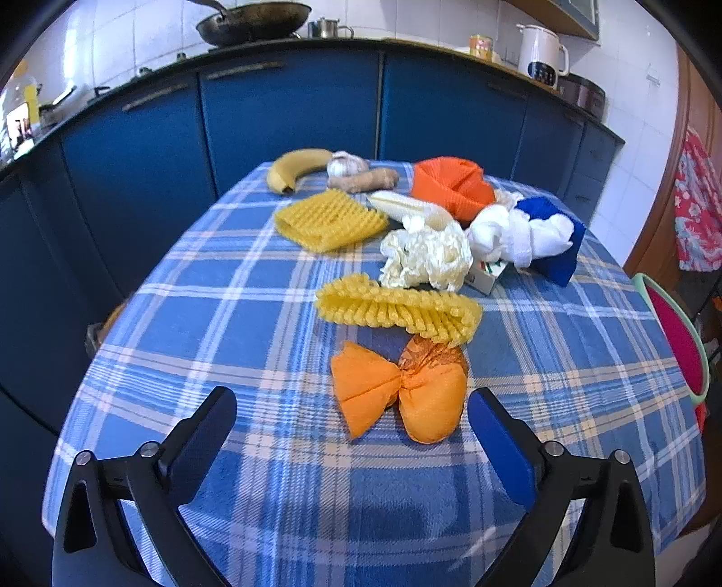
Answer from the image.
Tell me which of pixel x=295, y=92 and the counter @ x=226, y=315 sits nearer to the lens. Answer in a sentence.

The counter @ x=226, y=315 sits closer.

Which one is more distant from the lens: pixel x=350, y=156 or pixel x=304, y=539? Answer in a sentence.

That's pixel x=350, y=156.

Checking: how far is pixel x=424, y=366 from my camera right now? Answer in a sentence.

I'd say 0.131 metres.

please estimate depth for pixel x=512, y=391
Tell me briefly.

0.139 metres.

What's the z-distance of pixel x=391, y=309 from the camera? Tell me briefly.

About 0.136 metres.

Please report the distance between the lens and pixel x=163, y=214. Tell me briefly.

Maybe 0.511 metres.

